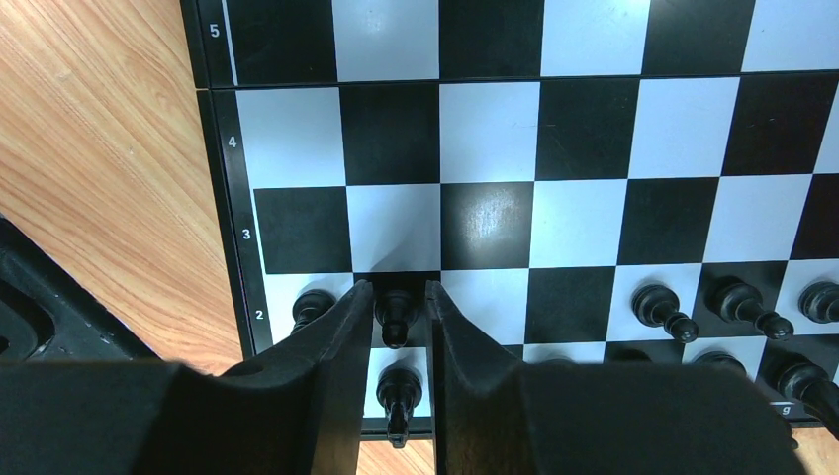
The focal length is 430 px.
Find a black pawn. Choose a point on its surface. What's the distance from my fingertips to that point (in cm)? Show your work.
Where the fingertips would meet: pixel (398, 290), depth ≈ 14.9 cm
Black pawn: pixel (394, 318), depth ≈ 14.8 cm
Ahead = object depth − fingertip depth = 14.8 − 14.9 = -0.1 cm
Right of the fingertips ≈ -0.2 cm
Down from the fingertips ≈ 0.9 cm
Distance = √(ahead² + right² + down²) = √((-0.1)² + (-0.2)² + 0.9²) = 0.9 cm
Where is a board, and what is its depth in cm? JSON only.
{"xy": [584, 128], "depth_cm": 13.7}
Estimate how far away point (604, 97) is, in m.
0.134
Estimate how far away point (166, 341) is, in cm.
18.0
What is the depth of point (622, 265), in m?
0.152
